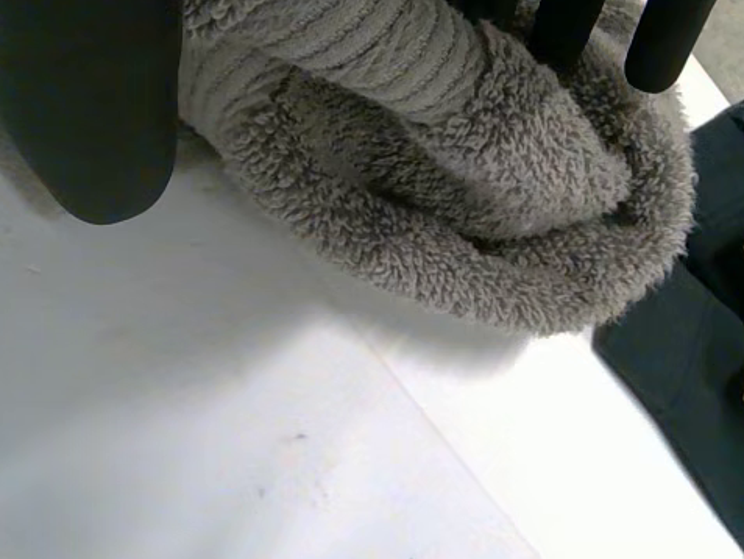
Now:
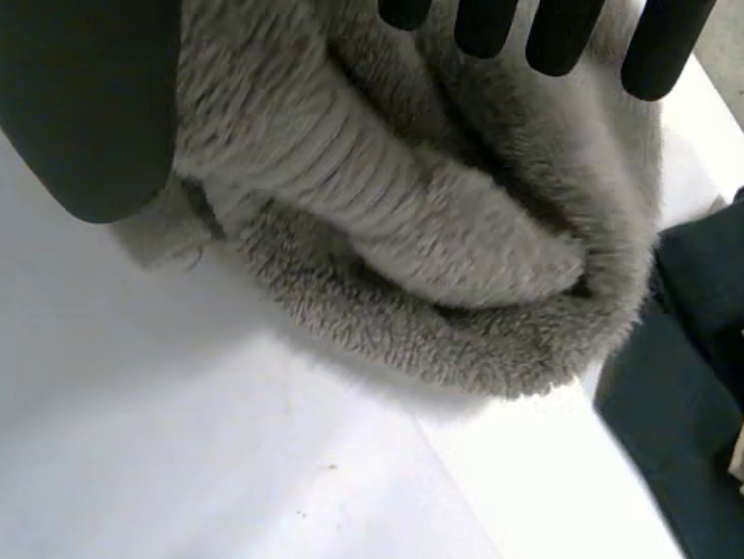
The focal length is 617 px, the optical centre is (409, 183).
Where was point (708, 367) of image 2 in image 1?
[711, 292]
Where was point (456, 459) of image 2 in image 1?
[445, 415]
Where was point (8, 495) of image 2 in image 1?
out of view
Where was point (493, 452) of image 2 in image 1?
[487, 403]
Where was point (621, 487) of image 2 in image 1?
[633, 431]
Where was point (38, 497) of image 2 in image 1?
out of view
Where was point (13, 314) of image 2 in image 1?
out of view
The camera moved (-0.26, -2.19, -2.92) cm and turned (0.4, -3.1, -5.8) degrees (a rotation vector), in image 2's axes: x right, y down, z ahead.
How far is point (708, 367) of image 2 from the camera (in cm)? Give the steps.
Match in image 1: (711, 292)
Lens distortion: small
With the camera's turn undone = (711, 292) rotated by (-0.4, 3.1, 5.8) degrees = (741, 332)
Shift in y = 332 - 367 = -35 px
Pixels from centre = 332 - 183 = 149 px
Depth = (focal length * move down - pixels from centre * move ahead) / shift = (617 * (-2.19) - 149 * (-2.92)) / (-35) = (-1351.23 - (-435.08)) / (-35) = -916.15 / (-35) = 26.2 cm
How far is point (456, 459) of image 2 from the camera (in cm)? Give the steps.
Match in image 1: (445, 415)
Lens distortion: small
With the camera's turn undone = (445, 415) rotated by (-0.4, 3.1, 5.8) degrees = (455, 425)
Shift in y = 425 - 459 = -34 px
Pixels from centre = 425 - 183 = 242 px
Depth = (focal length * move down - pixels from centre * move ahead) / shift = (617 * (-2.19) - 242 * (-2.92)) / (-34) = (-1351.23 - (-706.64)) / (-34) = -644.59 / (-34) = 19.0 cm
